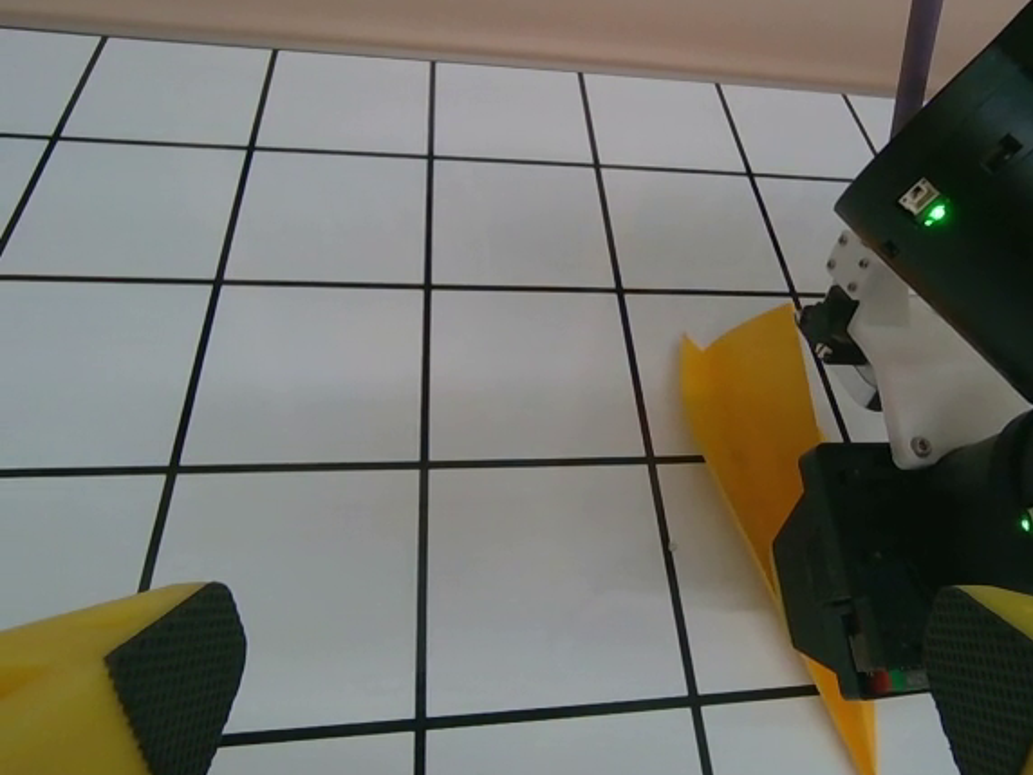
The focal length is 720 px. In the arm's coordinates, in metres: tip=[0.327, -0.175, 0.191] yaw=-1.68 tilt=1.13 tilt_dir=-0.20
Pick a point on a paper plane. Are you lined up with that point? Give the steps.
Paper plane: at (750, 409)
Going straight down, the gripper lands: below the image
Offset right in the image ~ 0.110 m
Offset up in the image ~ 0.154 m
Image right, in the arm's axes = (cos(yaw), sin(yaw)) = (cos(-1.68), sin(-1.68)) = (-0.109, -0.994)
Image up, in the arm's axes = (-sin(yaw), cos(yaw)) = (0.994, -0.109)
Move = offset right * image right + offset up * image up = 0.110 * (-0.109, -0.994) + 0.154 * (0.994, -0.109) = (0.141, -0.126) m
Goal = tip + move = (0.327, -0.175) + (0.141, -0.126) = (0.468, -0.301) m
Length of the move = sqrt(0.141**2 + (-0.126)**2) = 0.189 m
Lined up (within 0.02 m)? 0.189 >= 0.02, so no
